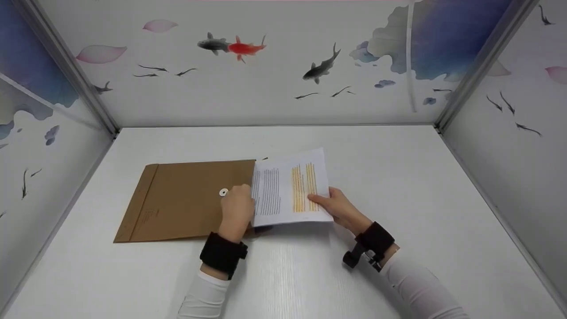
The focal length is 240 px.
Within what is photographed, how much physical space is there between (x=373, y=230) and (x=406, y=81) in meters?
0.54

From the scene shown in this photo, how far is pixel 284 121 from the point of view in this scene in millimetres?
846

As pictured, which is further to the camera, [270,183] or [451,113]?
[451,113]

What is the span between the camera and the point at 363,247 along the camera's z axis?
478 millimetres

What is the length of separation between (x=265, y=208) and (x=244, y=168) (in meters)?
0.15

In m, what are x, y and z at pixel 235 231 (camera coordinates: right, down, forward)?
(-0.083, 0.136, 0.443)

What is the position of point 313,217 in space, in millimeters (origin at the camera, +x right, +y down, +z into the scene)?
(77, 132, 531)

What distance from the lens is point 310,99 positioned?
805 mm

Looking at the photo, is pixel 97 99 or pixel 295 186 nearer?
pixel 295 186

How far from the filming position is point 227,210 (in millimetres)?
473

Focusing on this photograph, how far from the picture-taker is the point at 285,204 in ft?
1.91

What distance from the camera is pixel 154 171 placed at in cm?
68.9

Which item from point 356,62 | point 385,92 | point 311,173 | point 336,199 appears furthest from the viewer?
point 385,92

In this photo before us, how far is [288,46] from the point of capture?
682 mm

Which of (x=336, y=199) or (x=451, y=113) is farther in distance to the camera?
(x=451, y=113)

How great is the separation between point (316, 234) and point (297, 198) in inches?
3.80

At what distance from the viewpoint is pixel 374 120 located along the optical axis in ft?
2.85

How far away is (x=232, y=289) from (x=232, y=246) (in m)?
0.13

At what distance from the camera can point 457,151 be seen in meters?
0.84

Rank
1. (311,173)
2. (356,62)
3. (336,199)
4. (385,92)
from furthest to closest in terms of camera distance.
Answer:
(385,92), (356,62), (311,173), (336,199)

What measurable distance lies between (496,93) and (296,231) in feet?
2.34

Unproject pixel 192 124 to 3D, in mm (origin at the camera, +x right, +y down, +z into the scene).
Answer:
(-308, -122, 830)

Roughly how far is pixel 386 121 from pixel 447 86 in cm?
21.2
